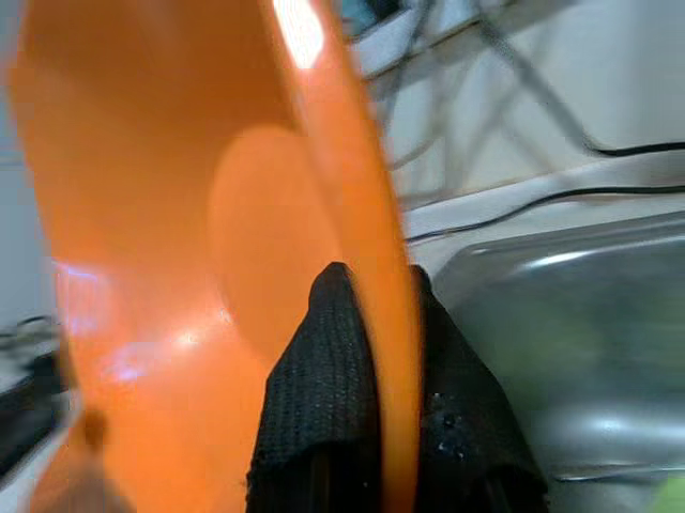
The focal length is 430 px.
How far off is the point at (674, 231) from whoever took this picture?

30.8 centimetres

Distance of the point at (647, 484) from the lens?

33.0 centimetres

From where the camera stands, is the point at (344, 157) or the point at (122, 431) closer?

the point at (344, 157)

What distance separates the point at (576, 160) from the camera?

41.6 centimetres

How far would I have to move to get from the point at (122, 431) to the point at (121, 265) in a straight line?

7.3 centimetres

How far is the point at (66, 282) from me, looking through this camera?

19.6 centimetres

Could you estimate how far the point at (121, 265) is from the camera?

19.6 centimetres

